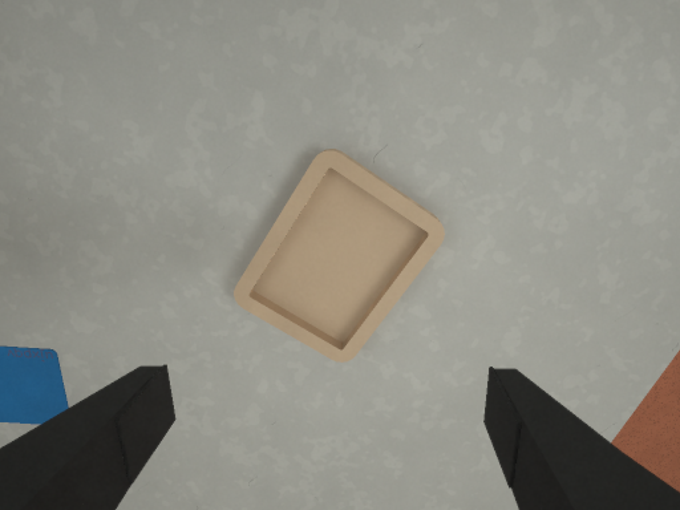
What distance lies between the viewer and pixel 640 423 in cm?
116.0

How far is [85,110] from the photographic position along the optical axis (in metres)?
0.205

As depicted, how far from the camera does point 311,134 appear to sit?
0.657ft

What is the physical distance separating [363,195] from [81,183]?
0.140 m

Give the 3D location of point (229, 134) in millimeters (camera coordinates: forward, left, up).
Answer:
(203, 52, 57)

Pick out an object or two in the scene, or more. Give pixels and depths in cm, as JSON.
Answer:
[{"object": "tray", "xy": [338, 256], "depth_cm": 21.6}, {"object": "card", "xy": [0, 384], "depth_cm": 25.9}]

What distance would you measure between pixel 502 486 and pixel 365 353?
0.132m

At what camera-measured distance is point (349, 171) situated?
0.194 m

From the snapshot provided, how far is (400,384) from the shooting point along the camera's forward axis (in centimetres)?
24.2

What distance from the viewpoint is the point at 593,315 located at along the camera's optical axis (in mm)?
219

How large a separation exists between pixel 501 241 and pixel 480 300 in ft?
0.114

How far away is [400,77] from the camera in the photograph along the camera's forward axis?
0.189m

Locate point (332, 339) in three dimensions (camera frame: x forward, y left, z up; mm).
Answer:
(229, 4, -46)

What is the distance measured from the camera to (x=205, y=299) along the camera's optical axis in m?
0.232
